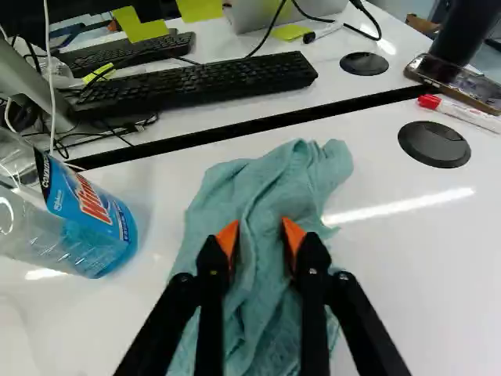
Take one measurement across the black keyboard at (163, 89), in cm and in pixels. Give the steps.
Physical size ≈ 42.5 cm
Edge pixels: (76, 103), (312, 67)
Size in pixels = √((312 - 76)² + (103 - 67)²) = 239 px
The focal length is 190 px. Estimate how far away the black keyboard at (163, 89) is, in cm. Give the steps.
Depth = focal length · physical size / size in pixels = 190 · 42.5 / 239 = 33.8 cm
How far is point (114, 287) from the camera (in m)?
0.195
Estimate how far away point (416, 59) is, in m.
0.332
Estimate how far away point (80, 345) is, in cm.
16.8
